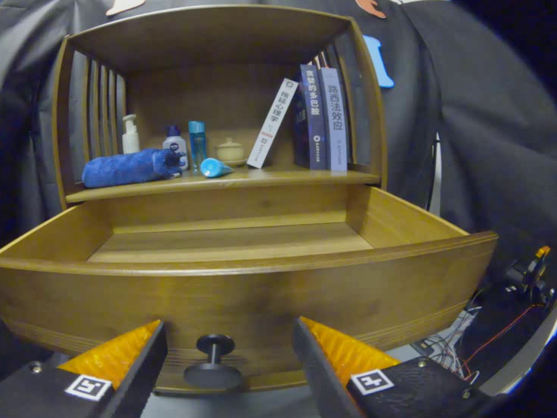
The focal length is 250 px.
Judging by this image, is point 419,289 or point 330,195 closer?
point 419,289

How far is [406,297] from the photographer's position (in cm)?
15.8

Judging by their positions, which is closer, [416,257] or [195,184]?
[416,257]

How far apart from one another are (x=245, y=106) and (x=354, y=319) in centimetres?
66.2

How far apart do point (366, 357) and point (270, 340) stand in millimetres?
76

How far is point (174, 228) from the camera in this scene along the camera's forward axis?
1.455 ft

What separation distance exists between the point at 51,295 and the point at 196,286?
4.52 inches

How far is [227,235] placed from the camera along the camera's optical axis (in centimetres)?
43.3

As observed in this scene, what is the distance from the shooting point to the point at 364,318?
0.156m

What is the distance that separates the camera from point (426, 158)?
2.927ft

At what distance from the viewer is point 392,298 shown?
15.5 centimetres

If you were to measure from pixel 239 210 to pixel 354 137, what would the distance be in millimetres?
287

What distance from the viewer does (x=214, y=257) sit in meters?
0.352

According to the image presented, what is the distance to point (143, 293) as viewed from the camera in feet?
0.391

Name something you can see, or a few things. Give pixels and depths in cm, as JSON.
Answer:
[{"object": "countertop", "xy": [270, 175], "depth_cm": 39.6}, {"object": "blue bottle", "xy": [197, 142], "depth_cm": 55.9}, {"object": "wooden drawer", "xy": [232, 297], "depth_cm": 12.9}, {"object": "white pump bottle", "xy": [130, 134], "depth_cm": 50.7}, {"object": "small beige jar", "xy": [231, 151], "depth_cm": 57.0}, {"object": "rolled blue towel", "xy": [130, 167], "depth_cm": 35.6}]

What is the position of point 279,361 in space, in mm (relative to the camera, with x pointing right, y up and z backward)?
(7, -131, -155)

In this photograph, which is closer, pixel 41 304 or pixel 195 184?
pixel 41 304

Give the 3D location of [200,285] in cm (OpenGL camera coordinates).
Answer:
(-4.1, -4.8, -12.4)
